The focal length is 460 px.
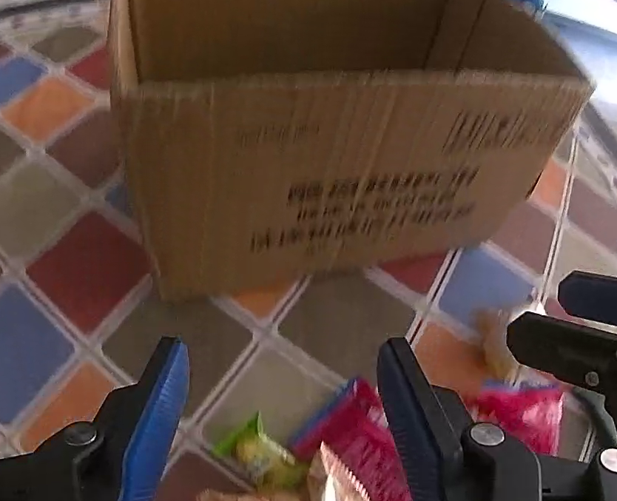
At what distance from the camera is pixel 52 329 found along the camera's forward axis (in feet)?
0.79

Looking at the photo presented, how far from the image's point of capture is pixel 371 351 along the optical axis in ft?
0.88

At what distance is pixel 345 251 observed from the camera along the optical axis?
0.853 feet

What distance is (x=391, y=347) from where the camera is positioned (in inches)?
4.38

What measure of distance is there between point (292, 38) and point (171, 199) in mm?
170

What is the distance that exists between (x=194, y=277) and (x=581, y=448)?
27.6cm

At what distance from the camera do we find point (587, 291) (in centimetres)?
15.8

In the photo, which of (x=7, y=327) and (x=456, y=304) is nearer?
(x=7, y=327)

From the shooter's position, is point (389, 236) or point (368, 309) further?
point (368, 309)

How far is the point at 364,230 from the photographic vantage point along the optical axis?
0.25m

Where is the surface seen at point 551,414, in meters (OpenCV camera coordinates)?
(0.142, 0.095, 0.225)

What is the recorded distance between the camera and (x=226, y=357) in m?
0.25

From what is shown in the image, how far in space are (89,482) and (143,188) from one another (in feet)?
0.41

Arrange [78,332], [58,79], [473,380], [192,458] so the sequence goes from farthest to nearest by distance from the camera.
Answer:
[58,79]
[473,380]
[78,332]
[192,458]

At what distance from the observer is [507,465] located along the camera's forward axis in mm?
68

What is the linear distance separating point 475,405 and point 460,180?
130mm

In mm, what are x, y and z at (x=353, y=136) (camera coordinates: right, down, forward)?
(18, -45, 178)

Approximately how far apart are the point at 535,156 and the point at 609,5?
2640 mm

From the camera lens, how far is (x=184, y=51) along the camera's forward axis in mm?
270

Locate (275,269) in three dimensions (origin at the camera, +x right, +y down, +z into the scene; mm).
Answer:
(-19, 11, 256)

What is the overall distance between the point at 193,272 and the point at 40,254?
120mm

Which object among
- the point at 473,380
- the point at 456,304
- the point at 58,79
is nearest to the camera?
the point at 473,380

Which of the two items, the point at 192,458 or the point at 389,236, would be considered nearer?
the point at 192,458
